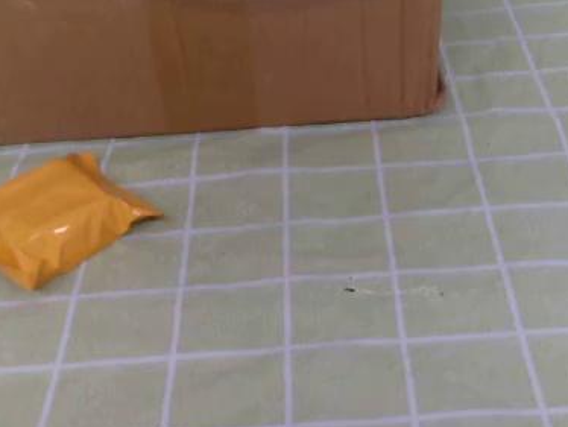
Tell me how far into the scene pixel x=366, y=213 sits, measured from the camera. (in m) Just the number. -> 0.456
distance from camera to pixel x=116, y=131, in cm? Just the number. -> 52.3
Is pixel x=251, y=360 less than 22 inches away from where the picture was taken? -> yes
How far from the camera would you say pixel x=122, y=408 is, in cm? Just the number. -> 37.6
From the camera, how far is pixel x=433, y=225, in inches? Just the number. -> 17.5
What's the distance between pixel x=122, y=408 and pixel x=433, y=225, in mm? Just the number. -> 170
